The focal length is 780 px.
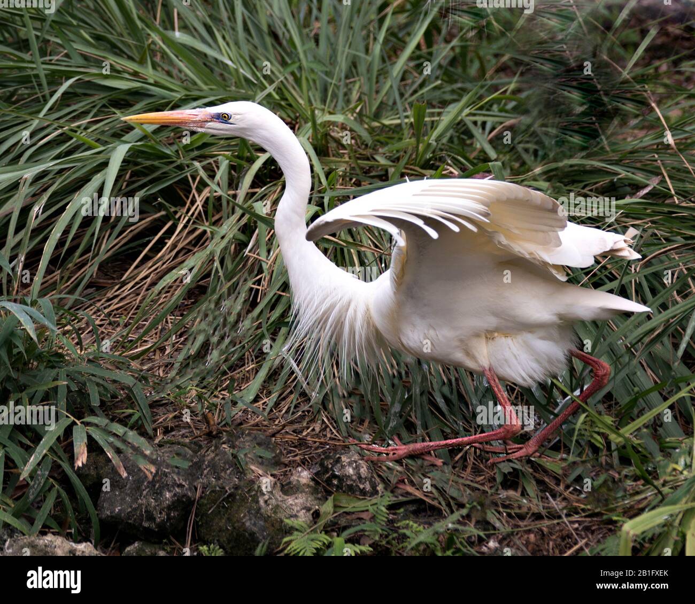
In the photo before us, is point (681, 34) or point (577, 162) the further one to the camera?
point (681, 34)

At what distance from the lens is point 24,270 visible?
3.86 metres

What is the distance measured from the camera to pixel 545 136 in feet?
13.2

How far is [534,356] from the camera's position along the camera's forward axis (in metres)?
3.02

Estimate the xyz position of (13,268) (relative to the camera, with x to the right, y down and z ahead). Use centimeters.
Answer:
(-159, -16, 369)

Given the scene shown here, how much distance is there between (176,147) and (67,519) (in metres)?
1.99

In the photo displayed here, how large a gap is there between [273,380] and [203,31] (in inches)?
84.3

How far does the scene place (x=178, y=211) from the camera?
3.95 m

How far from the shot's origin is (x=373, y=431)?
10.9 feet

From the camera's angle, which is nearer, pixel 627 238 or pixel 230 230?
pixel 627 238

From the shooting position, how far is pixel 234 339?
11.4 ft

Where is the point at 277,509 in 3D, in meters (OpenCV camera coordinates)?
(-0.24, 0.70, 2.62)

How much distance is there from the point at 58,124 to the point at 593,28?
2.71 m

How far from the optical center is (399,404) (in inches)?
131

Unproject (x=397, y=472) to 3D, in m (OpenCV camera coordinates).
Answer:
(0.19, 0.66, 2.99)

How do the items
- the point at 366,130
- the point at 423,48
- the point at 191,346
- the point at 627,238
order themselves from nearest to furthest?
the point at 627,238, the point at 191,346, the point at 366,130, the point at 423,48

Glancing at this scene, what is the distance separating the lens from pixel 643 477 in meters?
2.54

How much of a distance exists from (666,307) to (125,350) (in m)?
2.40

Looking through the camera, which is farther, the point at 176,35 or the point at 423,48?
the point at 423,48

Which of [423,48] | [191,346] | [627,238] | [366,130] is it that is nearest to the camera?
[627,238]

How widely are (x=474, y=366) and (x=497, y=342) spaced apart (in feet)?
0.43

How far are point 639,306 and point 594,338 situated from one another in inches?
24.5

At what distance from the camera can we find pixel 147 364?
11.6ft
